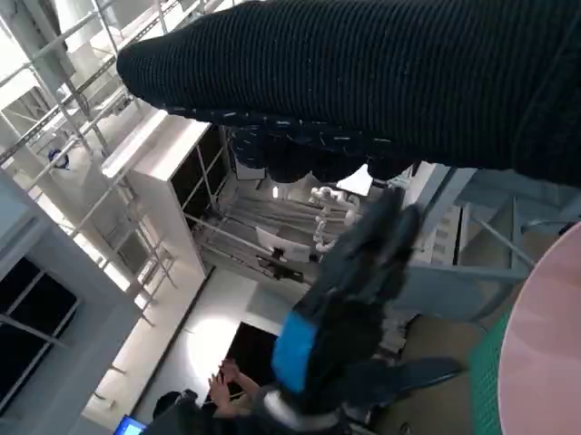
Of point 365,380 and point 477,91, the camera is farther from point 365,380.
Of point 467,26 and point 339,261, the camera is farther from point 339,261.
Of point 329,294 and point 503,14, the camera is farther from point 329,294.
